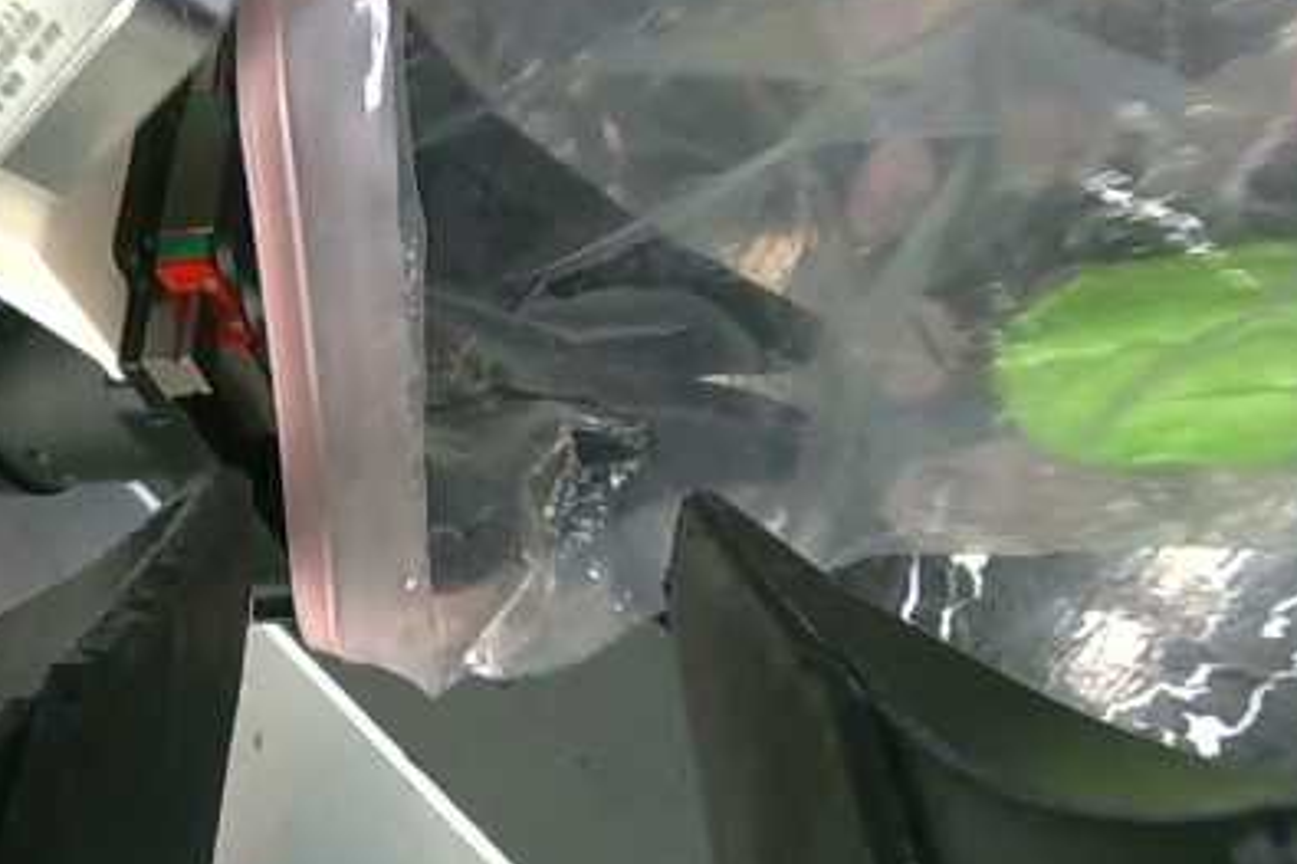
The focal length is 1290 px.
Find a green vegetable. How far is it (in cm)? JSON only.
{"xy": [1111, 363], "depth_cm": 27.7}
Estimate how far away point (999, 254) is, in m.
0.302
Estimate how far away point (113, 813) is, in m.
0.094
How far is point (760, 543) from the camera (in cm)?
12.0
